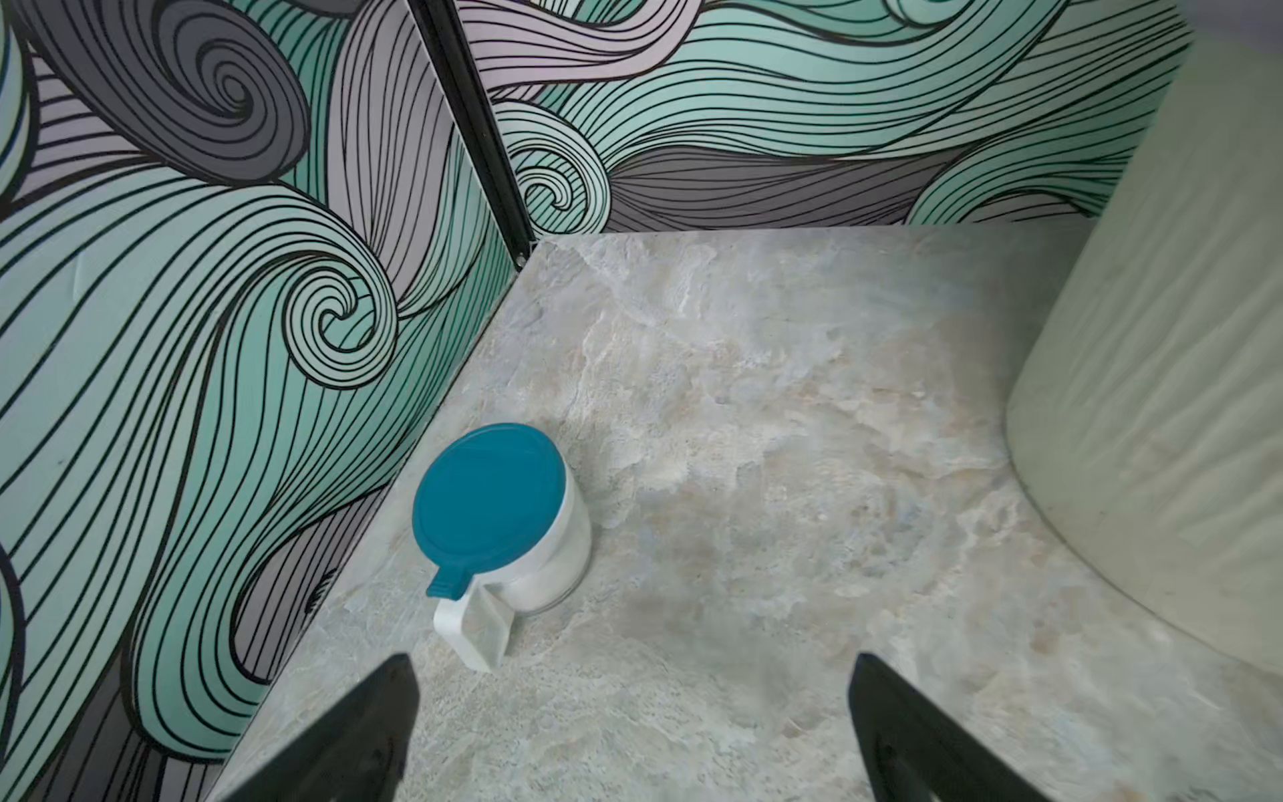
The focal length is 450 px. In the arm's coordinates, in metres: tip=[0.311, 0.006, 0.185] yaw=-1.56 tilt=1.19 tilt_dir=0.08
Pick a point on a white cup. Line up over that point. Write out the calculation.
White cup: pixel (500, 528)
Spot straight below the gripper: (684, 766)
Error right in the picture ≈ -0.081 m
Error up in the picture ≈ 0.087 m
Picture right, in the arm's axes = (cos(yaw), sin(yaw)) = (cos(-1.56), sin(-1.56)) = (0.011, -1.000)
Picture up, in the arm's axes = (-sin(yaw), cos(yaw)) = (1.000, 0.011)
Move = error right × picture right + error up × picture up = -0.081 × (0.011, -1.000) + 0.087 × (1.000, 0.011) = (0.086, 0.082) m
Target = tip + move = (0.311, 0.006) + (0.086, 0.082) = (0.397, 0.088) m
Length of the move = √(0.086² + 0.082²) = 0.119 m
Lined up before the move (within 0.02 m)? 0.119 ≥ 0.02, so no
